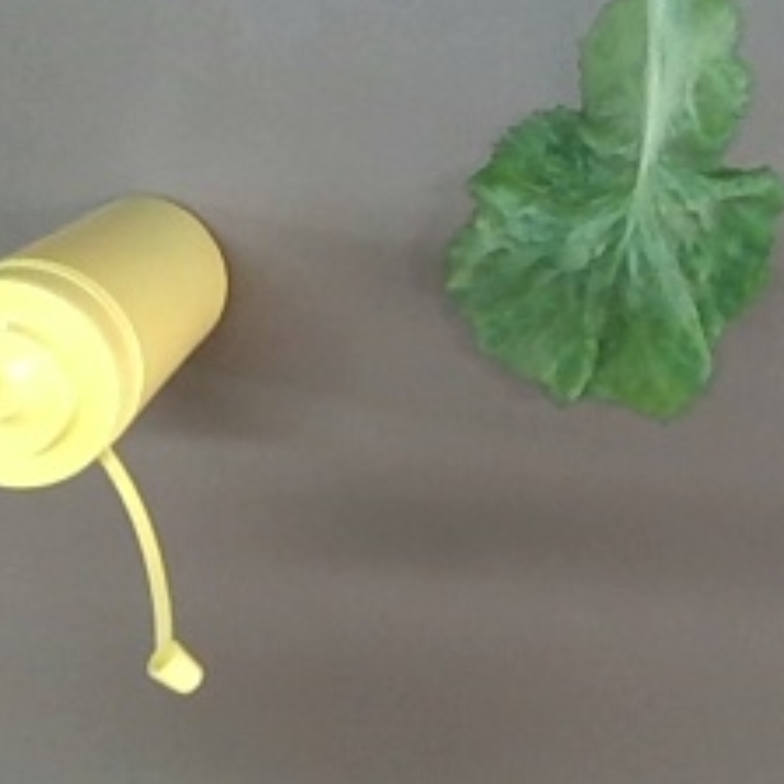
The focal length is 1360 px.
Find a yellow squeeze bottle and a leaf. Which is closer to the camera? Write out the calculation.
Yellow squeeze bottle: at (36, 362), depth ≈ 36.8 cm
Leaf: at (610, 250), depth ≈ 50.5 cm
Compare the depths: 36.8 < 50.5
Closer to the camera: yellow squeeze bottle
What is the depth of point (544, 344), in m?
0.526
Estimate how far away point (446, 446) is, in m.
0.550
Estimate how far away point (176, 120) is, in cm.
51.4
